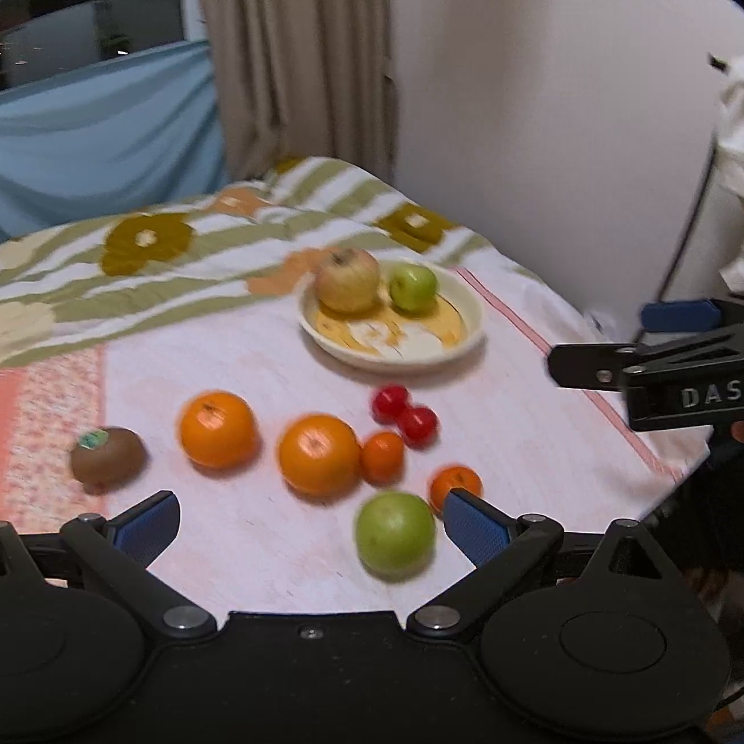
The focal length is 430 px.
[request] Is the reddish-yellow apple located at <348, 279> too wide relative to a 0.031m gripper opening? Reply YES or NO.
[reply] YES
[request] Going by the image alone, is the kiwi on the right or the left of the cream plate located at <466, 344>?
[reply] left
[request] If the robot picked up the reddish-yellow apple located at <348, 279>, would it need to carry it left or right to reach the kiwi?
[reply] left
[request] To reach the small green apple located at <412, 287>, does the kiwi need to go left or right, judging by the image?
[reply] right
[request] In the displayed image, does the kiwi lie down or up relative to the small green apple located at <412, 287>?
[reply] down
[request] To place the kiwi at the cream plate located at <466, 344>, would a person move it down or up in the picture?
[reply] up
